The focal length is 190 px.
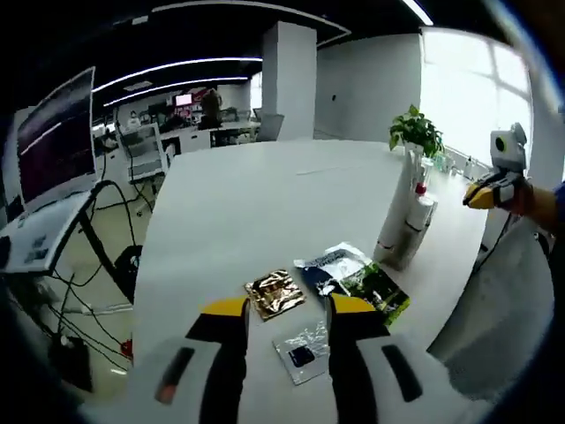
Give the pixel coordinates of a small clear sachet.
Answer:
[301, 351]

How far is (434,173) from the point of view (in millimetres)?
880

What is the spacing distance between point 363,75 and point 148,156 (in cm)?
339.1

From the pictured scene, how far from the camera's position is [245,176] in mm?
594

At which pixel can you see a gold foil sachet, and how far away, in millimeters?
(274, 292), 229 millimeters

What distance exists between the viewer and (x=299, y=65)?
7.887ft

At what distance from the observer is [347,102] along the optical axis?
2.862 meters

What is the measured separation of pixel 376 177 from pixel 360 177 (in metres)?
0.077

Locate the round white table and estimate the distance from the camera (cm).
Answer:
(256, 203), 43.8 cm

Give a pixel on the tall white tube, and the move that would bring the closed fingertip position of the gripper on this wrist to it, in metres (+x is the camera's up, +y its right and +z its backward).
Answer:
(391,212), offset (0.050, 0.158, -0.118)

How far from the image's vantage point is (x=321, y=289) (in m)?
0.234

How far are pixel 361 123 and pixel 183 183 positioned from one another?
3.125 meters

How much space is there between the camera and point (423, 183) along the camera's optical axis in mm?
249

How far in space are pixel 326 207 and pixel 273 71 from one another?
305.0cm

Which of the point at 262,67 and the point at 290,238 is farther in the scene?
the point at 262,67

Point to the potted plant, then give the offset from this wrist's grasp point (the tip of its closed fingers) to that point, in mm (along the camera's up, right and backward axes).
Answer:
[416,134], offset (526, 802, -736)

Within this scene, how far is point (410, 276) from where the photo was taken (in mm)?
248

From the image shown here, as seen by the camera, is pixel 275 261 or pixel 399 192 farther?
pixel 275 261

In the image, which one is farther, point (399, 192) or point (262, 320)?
point (399, 192)

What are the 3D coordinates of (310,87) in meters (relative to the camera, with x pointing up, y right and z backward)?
(2.145, 0.425, -2.676)

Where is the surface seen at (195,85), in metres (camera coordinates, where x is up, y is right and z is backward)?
(3.522, -2.498, -3.823)

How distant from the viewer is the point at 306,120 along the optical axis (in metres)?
2.946
